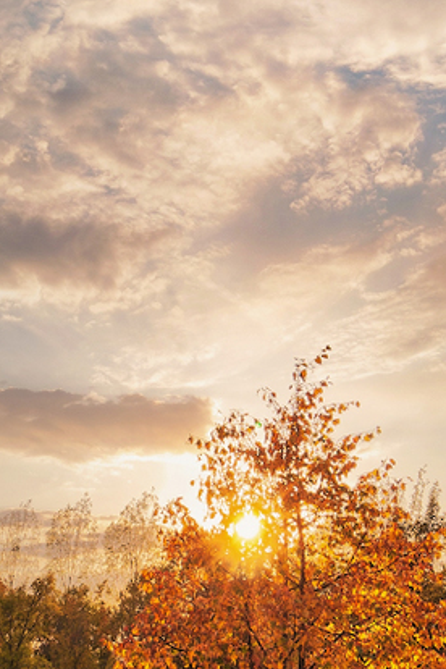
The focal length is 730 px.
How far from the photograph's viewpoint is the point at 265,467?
38.0 ft

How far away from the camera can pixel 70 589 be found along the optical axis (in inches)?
2875

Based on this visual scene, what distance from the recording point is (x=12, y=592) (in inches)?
1355

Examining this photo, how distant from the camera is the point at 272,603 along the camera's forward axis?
10.8 metres

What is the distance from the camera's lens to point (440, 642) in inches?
432

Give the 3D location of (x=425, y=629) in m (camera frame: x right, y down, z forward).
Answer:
(3.00, 4.22, 11.12)

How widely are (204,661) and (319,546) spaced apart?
2.24 meters

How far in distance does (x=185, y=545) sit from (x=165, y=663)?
1531mm

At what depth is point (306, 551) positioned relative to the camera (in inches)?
453

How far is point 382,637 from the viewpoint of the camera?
10949mm

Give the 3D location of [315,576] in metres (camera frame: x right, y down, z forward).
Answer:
(1.44, 3.54, 11.41)

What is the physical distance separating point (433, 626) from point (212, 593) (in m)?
3.29

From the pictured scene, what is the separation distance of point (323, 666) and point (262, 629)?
1.02 m

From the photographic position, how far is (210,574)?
1120cm

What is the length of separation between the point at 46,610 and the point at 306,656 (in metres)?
44.7

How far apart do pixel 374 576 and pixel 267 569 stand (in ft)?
5.09

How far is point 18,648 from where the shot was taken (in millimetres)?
31970

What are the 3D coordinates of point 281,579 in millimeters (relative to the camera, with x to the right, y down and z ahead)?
(916, 3510, 11212)
